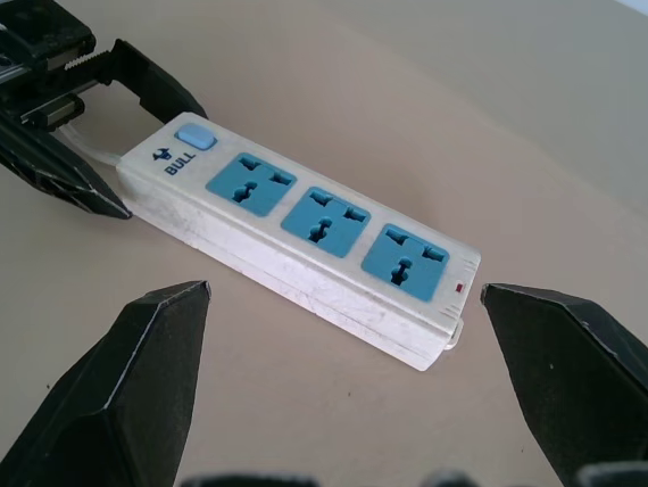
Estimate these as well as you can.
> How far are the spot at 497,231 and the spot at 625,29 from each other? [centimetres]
approximately 37.9 centimeters
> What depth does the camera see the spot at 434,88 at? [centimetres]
approximately 40.2 centimeters
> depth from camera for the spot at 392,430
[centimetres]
approximately 19.9 centimeters
